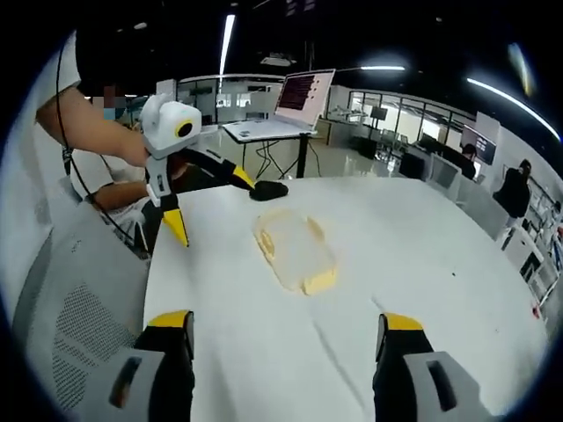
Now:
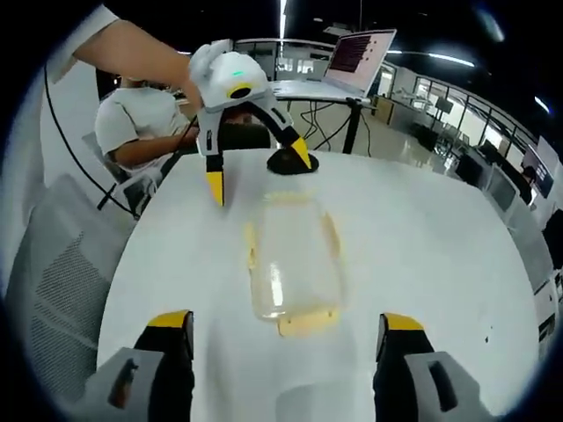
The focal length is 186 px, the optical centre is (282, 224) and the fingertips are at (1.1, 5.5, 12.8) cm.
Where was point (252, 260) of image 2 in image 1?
[272, 255]
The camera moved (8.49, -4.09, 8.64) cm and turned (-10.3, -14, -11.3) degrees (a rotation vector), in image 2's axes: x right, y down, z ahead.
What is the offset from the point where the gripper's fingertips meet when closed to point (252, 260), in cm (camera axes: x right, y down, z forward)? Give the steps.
Match in image 1: (272, 255)
Lens distortion: small
Without the rotation = (272, 255) rotated by (10.3, 14, 11.3) degrees = (315, 223)
Shift in x = 315 − 252 = 63 px
Pixels from centre = 315 − 282 = 33 px
Depth = (focal length × move right − pixels from centre × move ahead) ÷ shift = (186 × 8.49 − 33 × 8.64) ÷ 63 = (1579.14 − 285.12) ÷ 63 = 1294.02 ÷ 63 = 20.5 cm
Right of the camera = (x − centre x) × depth ÷ focal length = (252 − 282) × 20.5 ÷ 186 = -3.3 cm
Down from the camera = (y − centre y) × depth ÷ focal length = (260 − 224) × 20.5 ÷ 186 = 4.0 cm
Offset = (right, down, depth) − fingertips = (-3.3, 4.0, 20.5) − (1.1, 5.5, 12.8) = (-4.4, -1.5, 7.7) cm
Between the fingers? no
